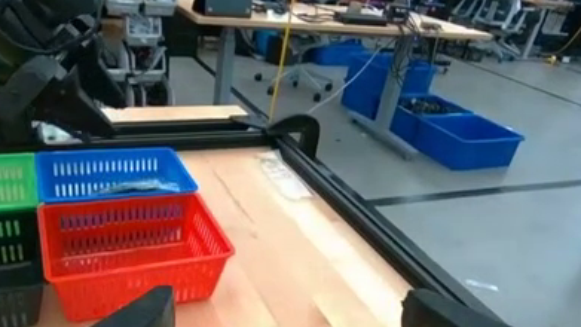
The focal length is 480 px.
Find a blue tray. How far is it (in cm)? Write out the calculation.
Position in the image: (76, 173)
Opposite edges: (38, 178), (185, 168)
Span in pixels = sqrt((185 - 38)**2 + (178 - 168)**2) = 147 px
Real span ~ 15.4 cm
Depth = focal length * real span / span in pixels = 480 * 15.4 / 147 = 50.3 cm
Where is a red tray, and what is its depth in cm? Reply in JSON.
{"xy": [132, 244], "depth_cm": 47.9}
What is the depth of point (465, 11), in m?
4.66
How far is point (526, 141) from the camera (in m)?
3.42
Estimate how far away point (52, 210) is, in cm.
42.5
